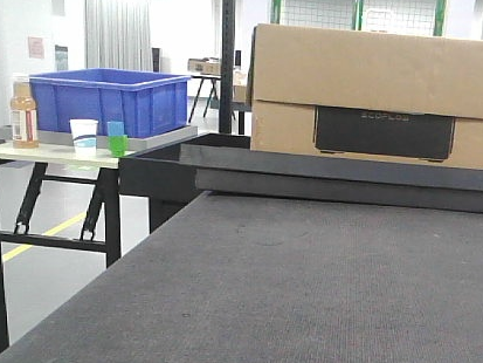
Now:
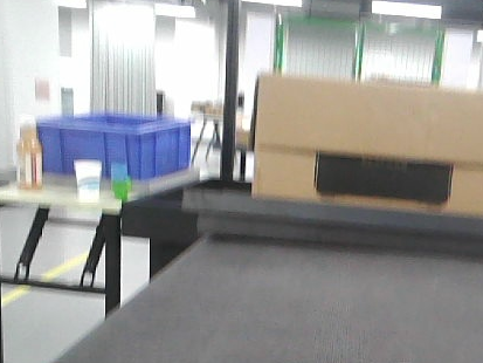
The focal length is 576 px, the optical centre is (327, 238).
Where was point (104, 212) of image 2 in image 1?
[102, 168]
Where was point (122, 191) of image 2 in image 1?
[119, 148]
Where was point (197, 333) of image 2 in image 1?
[197, 284]
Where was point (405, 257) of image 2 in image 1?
[406, 211]
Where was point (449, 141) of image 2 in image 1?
[452, 92]
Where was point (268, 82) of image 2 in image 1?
[265, 32]
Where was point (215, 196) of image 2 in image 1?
[214, 152]
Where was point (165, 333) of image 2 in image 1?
[165, 284]
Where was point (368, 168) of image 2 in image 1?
[369, 121]
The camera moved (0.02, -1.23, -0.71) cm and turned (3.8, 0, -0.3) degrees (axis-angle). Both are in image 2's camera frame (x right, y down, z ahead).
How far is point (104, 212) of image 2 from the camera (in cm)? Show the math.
In image 1: (102, 168)
Lens distortion: small
With the camera's turn undone = (102, 168) rotated by (-3.8, 0, 0.3) degrees = (104, 205)
Shift in y = 205 - 212 = -7 px, too small to triangulate
Depth ~ 145.1 cm
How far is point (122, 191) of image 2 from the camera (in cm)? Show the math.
In image 1: (119, 148)
Lens distortion: small
With the camera's turn undone = (119, 148) rotated by (-3.8, 0, 0.3) degrees = (121, 186)
Shift in y = 186 - 191 = -5 px, too small to triangulate
Depth ~ 148.3 cm
